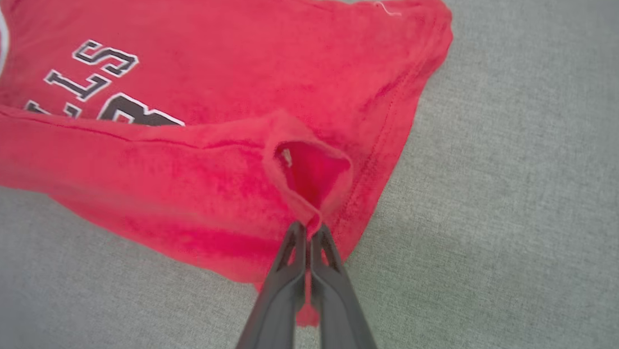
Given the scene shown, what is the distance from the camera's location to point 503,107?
190 millimetres

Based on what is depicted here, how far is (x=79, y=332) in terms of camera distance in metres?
0.180

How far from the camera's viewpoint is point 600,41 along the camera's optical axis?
8.20 inches

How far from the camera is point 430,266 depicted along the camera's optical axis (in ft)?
0.531

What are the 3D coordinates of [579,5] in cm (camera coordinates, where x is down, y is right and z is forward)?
(-13.4, 21.5, 22.5)

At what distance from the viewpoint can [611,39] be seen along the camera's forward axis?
8.22 inches

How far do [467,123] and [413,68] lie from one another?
0.166ft

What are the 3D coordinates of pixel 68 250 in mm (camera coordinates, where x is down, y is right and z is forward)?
(56, -179, 195)

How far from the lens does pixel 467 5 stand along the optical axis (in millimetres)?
229

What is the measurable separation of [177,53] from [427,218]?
22.9 centimetres

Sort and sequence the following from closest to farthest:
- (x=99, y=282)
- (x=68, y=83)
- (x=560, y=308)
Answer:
1. (x=560, y=308)
2. (x=99, y=282)
3. (x=68, y=83)

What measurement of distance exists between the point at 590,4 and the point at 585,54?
5.8cm

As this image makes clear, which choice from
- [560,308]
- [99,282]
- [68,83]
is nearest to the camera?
[560,308]

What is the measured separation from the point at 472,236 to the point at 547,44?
0.159 m

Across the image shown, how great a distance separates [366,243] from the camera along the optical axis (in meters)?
0.170

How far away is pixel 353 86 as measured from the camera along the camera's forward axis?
7.68 inches

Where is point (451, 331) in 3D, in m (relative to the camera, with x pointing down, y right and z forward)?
(0.090, 0.082, 0.151)

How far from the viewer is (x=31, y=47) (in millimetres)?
265

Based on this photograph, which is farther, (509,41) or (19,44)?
(19,44)

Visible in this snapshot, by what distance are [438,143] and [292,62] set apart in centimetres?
12.0

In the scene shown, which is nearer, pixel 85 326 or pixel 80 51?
pixel 85 326

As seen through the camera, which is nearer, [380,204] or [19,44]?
[380,204]

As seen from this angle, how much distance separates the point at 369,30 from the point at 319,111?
2.74 inches
